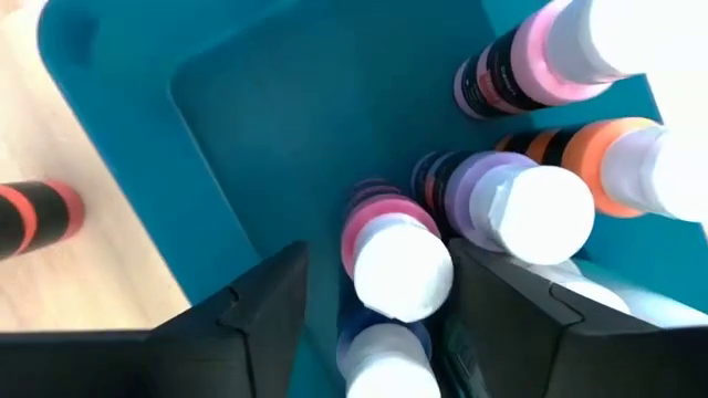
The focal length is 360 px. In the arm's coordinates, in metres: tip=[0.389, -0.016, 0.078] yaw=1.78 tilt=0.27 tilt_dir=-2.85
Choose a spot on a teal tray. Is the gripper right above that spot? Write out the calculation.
Teal tray: at (277, 122)
Where the gripper would land: (387, 257)
Offset right in the image ≈ -0.052 m
Offset up in the image ≈ 0.050 m
Image right, in the arm's axes = (cos(yaw), sin(yaw)) = (cos(1.78), sin(1.78)) = (-0.208, 0.978)
Image up, in the arm's axes = (-sin(yaw), cos(yaw)) = (-0.978, -0.208)
Move = offset right × image right + offset up × image up = -0.052 × (-0.208, 0.978) + 0.050 × (-0.978, -0.208) = (-0.038, -0.061) m
Goal = tip + move = (0.389, -0.016) + (-0.038, -0.061) = (0.351, -0.077) m
Length of the move = √((-0.038)² + (-0.061)²) = 0.072 m
Lined up (within 0.02 m)? 0.072 ≥ 0.02, so no
